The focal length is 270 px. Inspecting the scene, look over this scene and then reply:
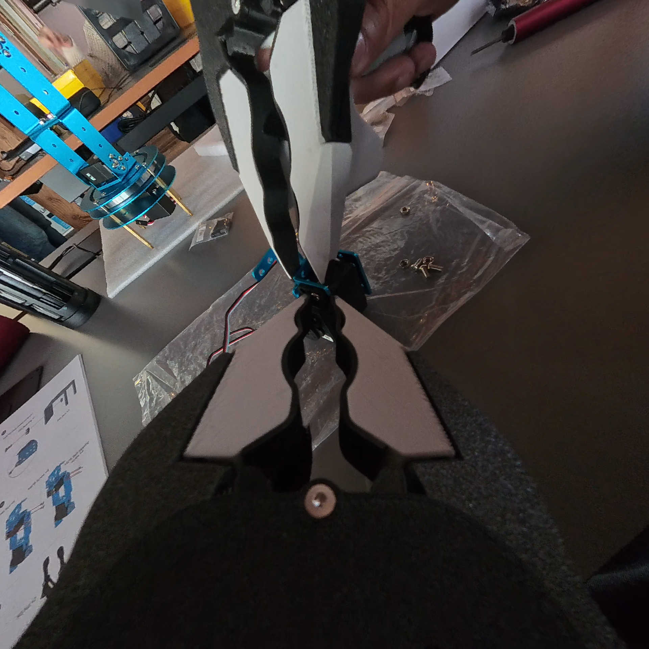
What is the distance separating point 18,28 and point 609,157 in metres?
7.973

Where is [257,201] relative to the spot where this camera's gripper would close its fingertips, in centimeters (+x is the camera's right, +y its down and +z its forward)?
(-3.6, -5.1, -0.8)

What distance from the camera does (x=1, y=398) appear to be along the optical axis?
335mm

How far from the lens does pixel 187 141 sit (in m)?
1.678

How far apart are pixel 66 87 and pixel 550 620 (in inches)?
67.68

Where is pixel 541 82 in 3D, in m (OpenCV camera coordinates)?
(0.193, -0.215, 0.242)

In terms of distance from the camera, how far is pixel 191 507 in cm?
5.1

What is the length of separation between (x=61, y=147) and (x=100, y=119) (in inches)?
33.56

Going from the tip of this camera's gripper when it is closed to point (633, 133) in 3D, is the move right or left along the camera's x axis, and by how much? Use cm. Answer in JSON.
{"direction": "right", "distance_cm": 20.8}

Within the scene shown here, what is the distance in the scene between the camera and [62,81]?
1026mm

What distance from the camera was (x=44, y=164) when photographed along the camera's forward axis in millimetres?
884

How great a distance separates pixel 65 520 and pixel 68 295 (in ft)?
0.833

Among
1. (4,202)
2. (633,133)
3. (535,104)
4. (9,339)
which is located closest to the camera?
(633,133)

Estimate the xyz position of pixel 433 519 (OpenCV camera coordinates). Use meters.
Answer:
(0.020, 0.035, 0.049)

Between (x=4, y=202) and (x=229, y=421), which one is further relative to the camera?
(x=4, y=202)

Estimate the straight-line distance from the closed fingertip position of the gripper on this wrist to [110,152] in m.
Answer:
0.337

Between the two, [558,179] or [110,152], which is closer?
[558,179]

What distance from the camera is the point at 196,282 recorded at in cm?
30.0

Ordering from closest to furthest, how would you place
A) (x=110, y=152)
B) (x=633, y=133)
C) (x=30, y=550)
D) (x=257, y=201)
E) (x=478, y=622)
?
(x=478, y=622) → (x=257, y=201) → (x=633, y=133) → (x=30, y=550) → (x=110, y=152)

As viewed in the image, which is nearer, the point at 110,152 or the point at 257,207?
the point at 257,207

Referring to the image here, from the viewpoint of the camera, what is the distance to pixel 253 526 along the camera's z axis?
48mm

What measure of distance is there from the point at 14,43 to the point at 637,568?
24.296ft

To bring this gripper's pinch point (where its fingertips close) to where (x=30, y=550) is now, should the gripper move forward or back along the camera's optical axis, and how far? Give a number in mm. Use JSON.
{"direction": "forward", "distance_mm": 53}

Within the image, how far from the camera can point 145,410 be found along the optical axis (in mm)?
233

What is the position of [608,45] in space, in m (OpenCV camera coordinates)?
(0.242, -0.238, 0.233)

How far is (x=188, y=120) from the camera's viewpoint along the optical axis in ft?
5.063

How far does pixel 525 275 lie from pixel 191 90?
1.308 meters
